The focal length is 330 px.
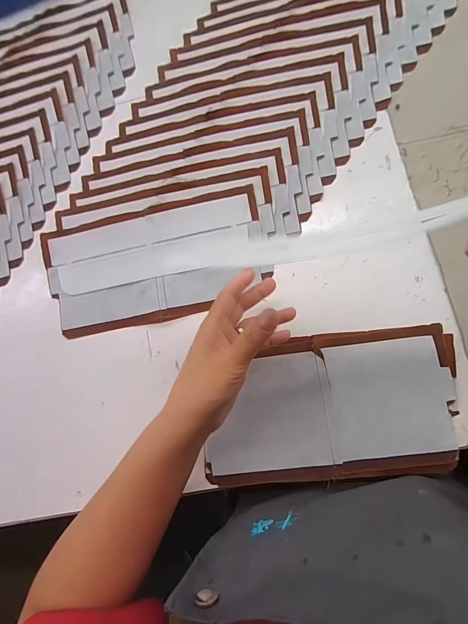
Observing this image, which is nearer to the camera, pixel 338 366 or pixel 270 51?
pixel 338 366

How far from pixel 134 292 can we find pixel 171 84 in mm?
254

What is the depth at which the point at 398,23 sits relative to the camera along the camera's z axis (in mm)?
375

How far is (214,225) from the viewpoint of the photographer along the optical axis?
14.09 inches

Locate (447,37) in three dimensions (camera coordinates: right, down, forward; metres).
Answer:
(0.236, -0.304, 0.371)

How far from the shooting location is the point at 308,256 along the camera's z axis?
0.350 m

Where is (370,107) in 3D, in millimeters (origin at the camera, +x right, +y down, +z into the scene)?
(150, -226, 368)

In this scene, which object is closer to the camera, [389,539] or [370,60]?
[389,539]

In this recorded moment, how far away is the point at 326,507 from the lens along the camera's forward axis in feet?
0.762

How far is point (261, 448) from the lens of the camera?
312 mm

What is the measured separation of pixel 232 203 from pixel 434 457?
318 mm

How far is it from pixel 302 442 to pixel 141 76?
0.455 metres

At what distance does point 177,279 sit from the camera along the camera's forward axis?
13.99 inches

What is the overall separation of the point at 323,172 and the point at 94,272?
0.906ft

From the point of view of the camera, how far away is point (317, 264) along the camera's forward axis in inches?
13.69

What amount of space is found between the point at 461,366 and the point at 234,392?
228mm

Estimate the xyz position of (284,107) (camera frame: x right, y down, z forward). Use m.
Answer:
(0.056, -0.227, 0.369)

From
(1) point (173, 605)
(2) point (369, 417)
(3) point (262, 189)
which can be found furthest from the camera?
(3) point (262, 189)

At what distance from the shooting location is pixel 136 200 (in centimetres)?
36.7

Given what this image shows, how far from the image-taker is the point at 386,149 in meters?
0.360

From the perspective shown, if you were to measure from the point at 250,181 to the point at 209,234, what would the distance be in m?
0.072

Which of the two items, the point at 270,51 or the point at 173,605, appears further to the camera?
the point at 270,51

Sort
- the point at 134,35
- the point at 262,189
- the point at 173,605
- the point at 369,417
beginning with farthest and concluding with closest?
1. the point at 134,35
2. the point at 262,189
3. the point at 369,417
4. the point at 173,605
